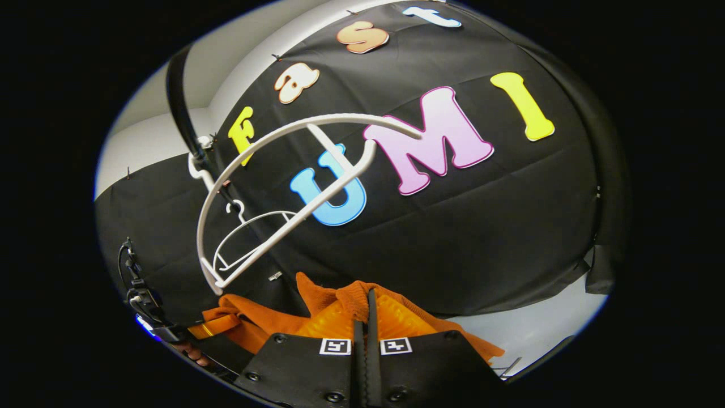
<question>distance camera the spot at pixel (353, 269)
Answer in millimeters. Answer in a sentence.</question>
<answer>In camera coordinates, the spot at pixel (353, 269) has a depth of 786 mm.</answer>
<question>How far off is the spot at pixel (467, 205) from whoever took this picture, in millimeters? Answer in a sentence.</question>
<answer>The camera sees the spot at pixel (467, 205) at a depth of 540 mm.</answer>
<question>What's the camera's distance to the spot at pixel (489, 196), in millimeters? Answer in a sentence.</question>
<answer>The spot at pixel (489, 196) is at a depth of 504 mm.</answer>
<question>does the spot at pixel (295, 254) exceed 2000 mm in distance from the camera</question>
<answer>no</answer>
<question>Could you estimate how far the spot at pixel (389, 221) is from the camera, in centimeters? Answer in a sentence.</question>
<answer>Relative to the camera, the spot at pixel (389, 221) sits at a depth of 64.6 cm.</answer>
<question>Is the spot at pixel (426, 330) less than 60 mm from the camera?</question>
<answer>no</answer>
